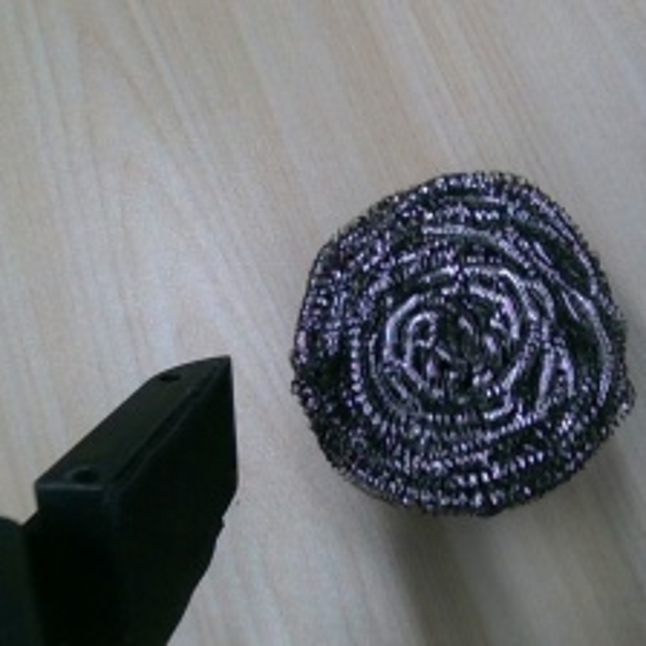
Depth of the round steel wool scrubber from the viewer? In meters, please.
~0.097 metres
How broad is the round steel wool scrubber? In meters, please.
~0.053 metres
